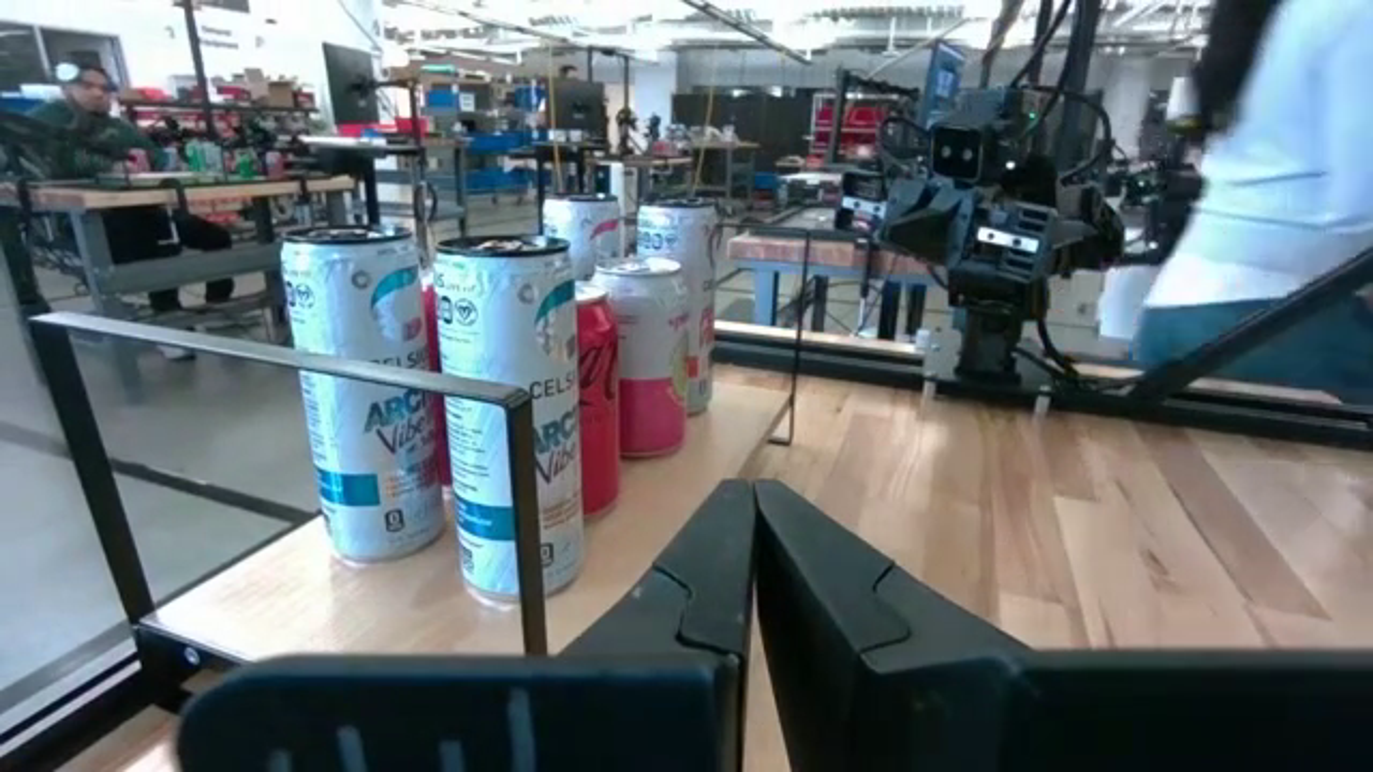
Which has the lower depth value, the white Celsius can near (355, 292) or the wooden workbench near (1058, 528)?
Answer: the white Celsius can
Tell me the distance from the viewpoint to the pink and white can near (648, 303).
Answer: about 41.7 cm
